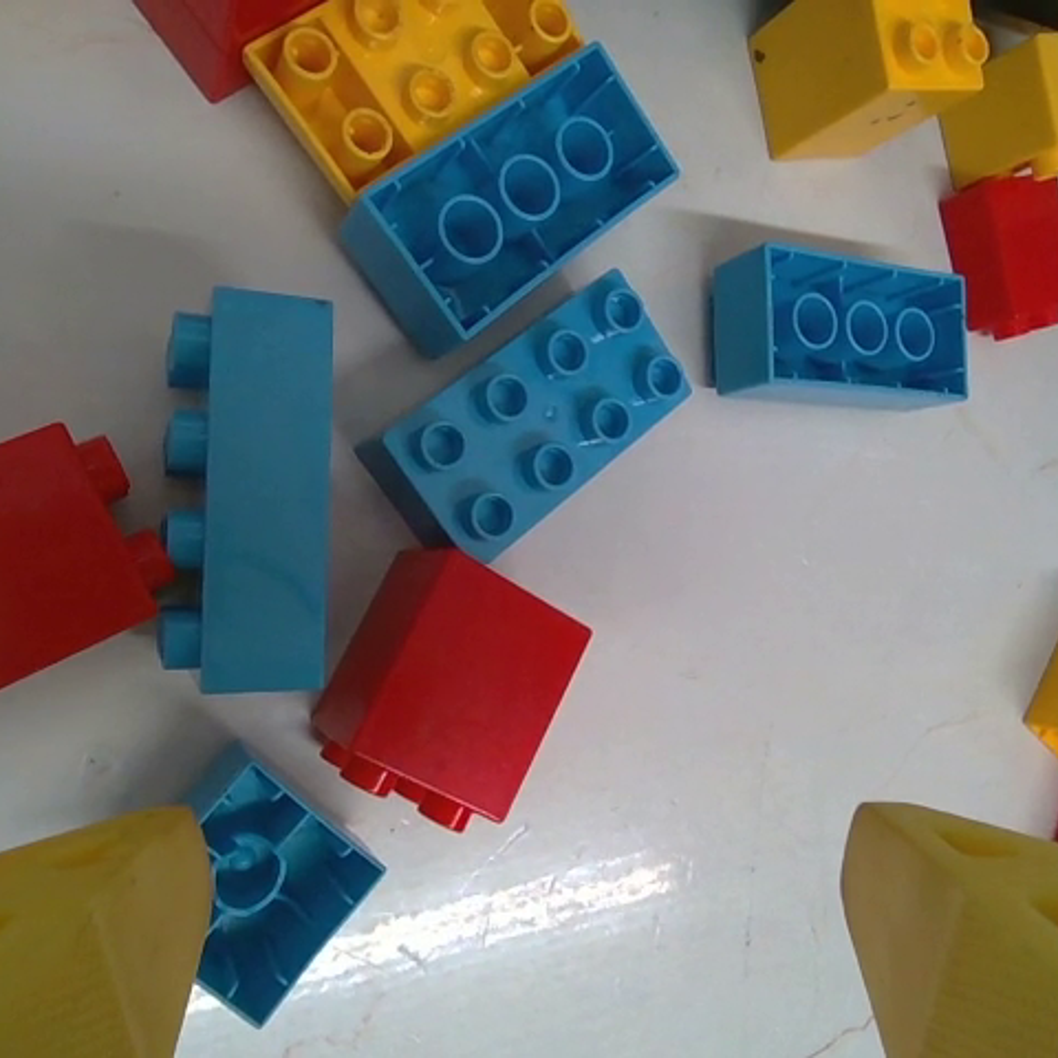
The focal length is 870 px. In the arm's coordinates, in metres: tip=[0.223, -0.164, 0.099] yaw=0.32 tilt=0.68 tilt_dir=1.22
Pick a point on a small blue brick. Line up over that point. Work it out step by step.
Small blue brick: pixel (267, 882)
Going straight down, the gripper lands at: (376, 761)
Offset right in the image ≈ -0.015 m
Offset up in the image ≈ -0.022 m
Image right, in the arm's axes = (cos(yaw), sin(yaw)) = (cos(0.32), sin(0.32)) = (0.949, 0.315)
Image up, in the arm's axes = (-sin(yaw), cos(yaw)) = (-0.315, 0.949)
Move = offset right · image right + offset up · image up = -0.015 · (0.949, 0.315) + (-0.022) · (-0.315, 0.949) = (-0.007, -0.026) m
Goal = tip + move = (0.223, -0.164) + (-0.007, -0.026) = (0.216, -0.190) m
Distance to move = √((-0.007)² + (-0.026)²) = 0.027 m
Already lined up (within 0.02 m)? 0.027 ≥ 0.02, so no
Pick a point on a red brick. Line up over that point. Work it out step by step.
Red brick: pixel (455, 684)
Going straight down, the gripper lands at: (376, 761)
Offset right in the image ≈ 0.013 m
Offset up in the image ≈ 0.011 m
Image right, in the arm's axes = (cos(yaw), sin(yaw)) = (cos(0.32), sin(0.32)) = (0.949, 0.315)
Image up, in the arm's axes = (-sin(yaw), cos(yaw)) = (-0.315, 0.949)
Move = offset right · image right + offset up · image up = 0.013 · (0.949, 0.315) + 0.011 · (-0.315, 0.949) = (0.009, 0.015) m
Goal = tip + move = (0.223, -0.164) + (0.009, 0.015) = (0.232, -0.149) m
Distance to move = √(0.009² + 0.015²) = 0.017 m
Already lined up (within 0.02 m)? 0.017 < 0.02, so yes
